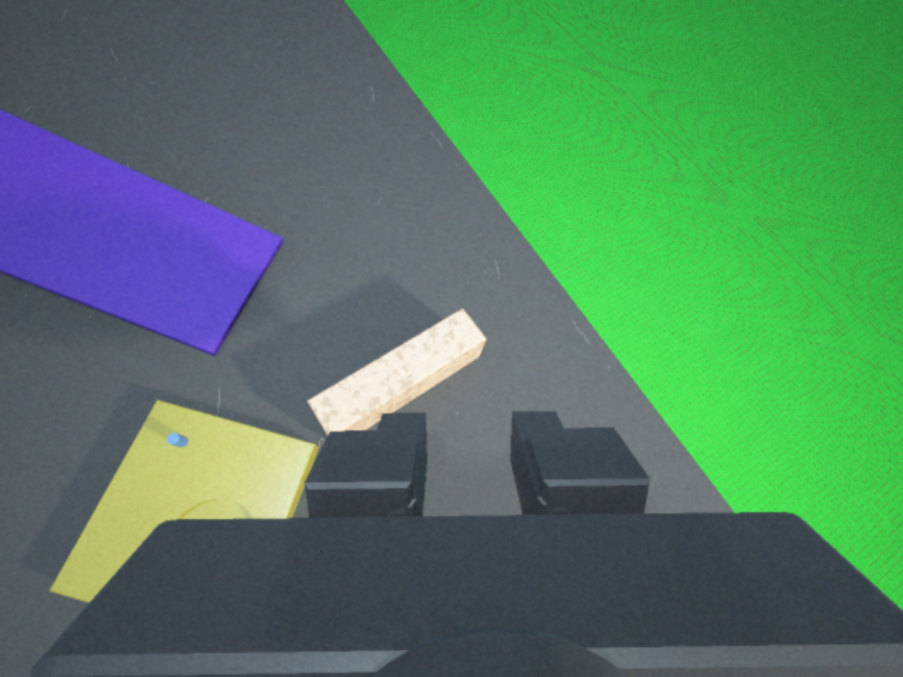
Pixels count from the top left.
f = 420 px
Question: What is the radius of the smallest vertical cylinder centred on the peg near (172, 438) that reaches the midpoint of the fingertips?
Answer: 4.6 inches

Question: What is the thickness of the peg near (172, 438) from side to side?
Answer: 0.2 inches

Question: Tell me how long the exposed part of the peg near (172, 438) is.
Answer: 0.3 inches

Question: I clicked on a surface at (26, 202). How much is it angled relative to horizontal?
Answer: 14 deg

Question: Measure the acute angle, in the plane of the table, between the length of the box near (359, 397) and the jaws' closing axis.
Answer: 34 deg

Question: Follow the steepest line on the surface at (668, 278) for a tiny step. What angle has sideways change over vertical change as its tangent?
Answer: 90 deg

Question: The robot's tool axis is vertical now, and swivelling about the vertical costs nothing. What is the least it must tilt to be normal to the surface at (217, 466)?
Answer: 0 deg

